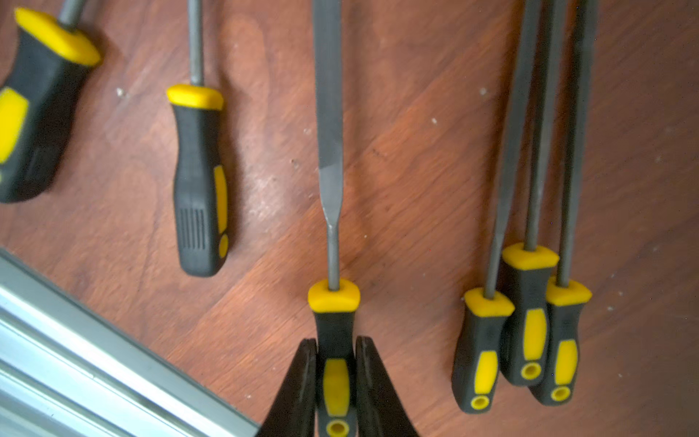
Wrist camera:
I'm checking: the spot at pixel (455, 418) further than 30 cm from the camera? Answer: No
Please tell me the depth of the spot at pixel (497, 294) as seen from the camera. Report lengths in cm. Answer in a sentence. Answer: The distance from the camera to the spot at pixel (497, 294) is 10.4 cm.
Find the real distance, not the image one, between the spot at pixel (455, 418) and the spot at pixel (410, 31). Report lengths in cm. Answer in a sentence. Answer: In the real scene, the spot at pixel (455, 418) and the spot at pixel (410, 31) are separated by 18.0 cm, point to point.
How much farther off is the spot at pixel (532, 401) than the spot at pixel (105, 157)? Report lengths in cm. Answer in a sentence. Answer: Relative to the spot at pixel (105, 157), the spot at pixel (532, 401) is further back by 4.7 cm.
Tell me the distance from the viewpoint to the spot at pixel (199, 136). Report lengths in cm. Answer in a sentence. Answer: The range from the camera to the spot at pixel (199, 136) is 7.5 cm.
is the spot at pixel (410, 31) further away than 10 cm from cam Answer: No
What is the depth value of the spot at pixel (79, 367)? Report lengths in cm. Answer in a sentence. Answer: The spot at pixel (79, 367) is at a depth of 12.2 cm.
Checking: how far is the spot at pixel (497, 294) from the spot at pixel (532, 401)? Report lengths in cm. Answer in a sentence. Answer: As the crow flies, the spot at pixel (497, 294) to the spot at pixel (532, 401) is 8.3 cm.
